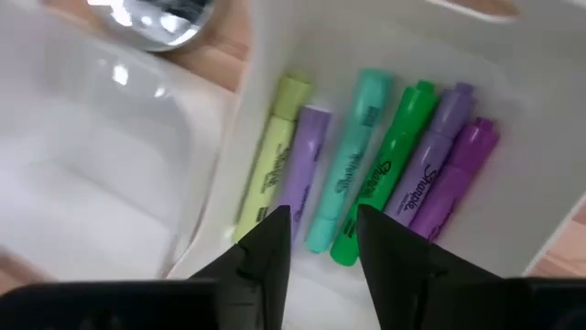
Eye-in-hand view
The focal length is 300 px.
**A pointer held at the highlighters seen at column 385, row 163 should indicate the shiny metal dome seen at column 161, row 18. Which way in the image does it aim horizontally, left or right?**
Left.

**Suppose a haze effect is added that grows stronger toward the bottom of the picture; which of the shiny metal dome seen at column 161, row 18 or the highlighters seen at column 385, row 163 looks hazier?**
The highlighters.

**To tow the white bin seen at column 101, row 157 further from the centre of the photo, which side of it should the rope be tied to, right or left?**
Left.

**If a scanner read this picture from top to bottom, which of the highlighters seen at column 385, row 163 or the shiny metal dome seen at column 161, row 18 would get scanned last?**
The highlighters.

